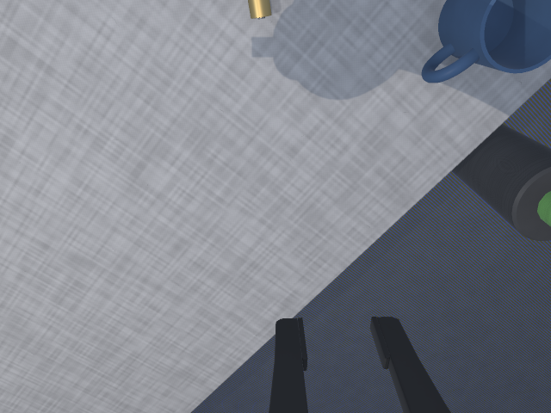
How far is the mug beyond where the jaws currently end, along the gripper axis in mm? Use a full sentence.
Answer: For the fingertips to be even with the mug, the arm must advance 298 mm.
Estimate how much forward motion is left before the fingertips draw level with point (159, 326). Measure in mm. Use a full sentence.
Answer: The forward offset of point (159, 326) from the gripper's fingertips along the approach axis is 300 mm.
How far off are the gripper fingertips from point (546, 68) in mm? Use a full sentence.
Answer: The gap between the jaw tips and point (546, 68) is about 389 mm.
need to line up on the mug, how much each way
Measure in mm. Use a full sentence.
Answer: To aim the arm at the mug, jog it 196 mm right and 58 mm up.
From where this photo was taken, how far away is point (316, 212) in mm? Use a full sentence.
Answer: In this image, the depth of point (316, 212) is roughly 450 mm.
